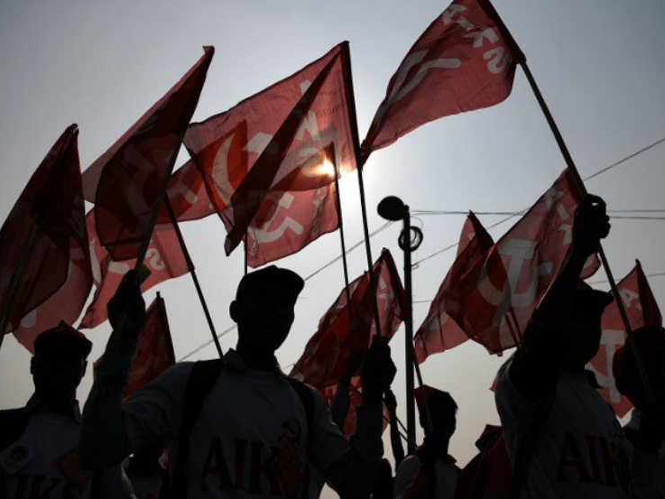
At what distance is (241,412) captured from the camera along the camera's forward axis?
229cm

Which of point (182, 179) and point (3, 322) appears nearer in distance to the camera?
point (3, 322)

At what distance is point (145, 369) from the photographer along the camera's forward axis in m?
6.77

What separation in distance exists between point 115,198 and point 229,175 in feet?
4.25

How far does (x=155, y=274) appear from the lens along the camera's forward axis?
5568 millimetres

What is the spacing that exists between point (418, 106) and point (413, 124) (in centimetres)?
16

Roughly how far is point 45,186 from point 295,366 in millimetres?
4255

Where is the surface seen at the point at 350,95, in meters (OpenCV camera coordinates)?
(0.13, -1.15, 4.52)

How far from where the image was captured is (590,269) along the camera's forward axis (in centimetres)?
645

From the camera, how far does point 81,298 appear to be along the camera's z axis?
4.70 metres

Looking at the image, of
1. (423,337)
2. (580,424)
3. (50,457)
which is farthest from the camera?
(423,337)

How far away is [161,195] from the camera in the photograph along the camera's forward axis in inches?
114

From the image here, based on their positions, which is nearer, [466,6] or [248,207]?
[248,207]

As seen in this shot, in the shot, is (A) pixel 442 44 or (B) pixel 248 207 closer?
(B) pixel 248 207

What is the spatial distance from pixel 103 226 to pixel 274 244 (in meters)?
1.56

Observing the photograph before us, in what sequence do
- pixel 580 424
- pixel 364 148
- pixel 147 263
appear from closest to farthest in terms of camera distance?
pixel 580 424 → pixel 364 148 → pixel 147 263

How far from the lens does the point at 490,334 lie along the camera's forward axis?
561cm

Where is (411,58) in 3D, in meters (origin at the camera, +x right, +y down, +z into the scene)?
(0.62, -1.50, 4.77)

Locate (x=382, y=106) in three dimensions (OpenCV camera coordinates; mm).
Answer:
(380, -1091, 4645)

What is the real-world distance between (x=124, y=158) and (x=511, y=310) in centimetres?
371

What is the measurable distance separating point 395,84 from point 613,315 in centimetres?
413

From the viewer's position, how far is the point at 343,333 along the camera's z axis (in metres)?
7.20

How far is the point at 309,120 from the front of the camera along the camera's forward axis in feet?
14.6
